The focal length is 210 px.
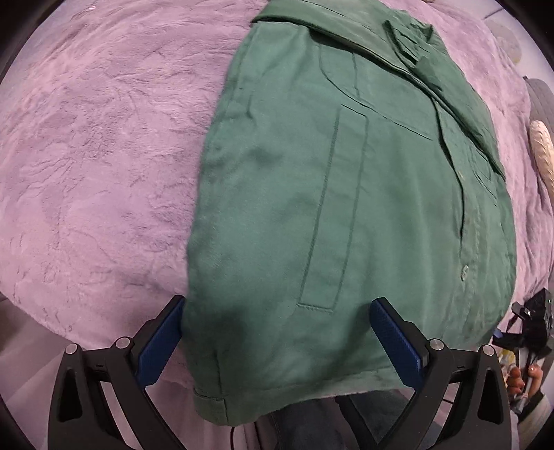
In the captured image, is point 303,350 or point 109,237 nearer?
point 109,237

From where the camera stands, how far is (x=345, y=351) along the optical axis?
0.12 m

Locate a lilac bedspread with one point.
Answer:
(87, 155)

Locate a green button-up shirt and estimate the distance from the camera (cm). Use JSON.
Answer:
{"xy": [346, 194], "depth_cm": 12.2}

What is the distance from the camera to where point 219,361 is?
9.6 centimetres

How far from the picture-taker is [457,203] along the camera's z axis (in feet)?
0.47

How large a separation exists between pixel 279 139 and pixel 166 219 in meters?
0.08

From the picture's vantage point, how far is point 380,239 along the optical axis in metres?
0.12

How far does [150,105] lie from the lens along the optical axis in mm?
100

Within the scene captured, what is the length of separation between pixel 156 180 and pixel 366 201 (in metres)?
0.12

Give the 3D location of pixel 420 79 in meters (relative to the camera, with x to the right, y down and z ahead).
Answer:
(0.183, -0.200, 0.171)

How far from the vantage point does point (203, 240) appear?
0.10 meters

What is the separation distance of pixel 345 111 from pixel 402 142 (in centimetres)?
5.3

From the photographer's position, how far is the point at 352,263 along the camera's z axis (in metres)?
0.12

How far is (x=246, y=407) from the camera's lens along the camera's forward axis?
96 mm

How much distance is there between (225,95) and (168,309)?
0.13m

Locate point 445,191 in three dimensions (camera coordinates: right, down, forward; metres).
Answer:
(0.146, -0.038, 0.141)

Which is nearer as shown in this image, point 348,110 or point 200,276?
point 200,276

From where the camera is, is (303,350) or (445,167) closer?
(303,350)
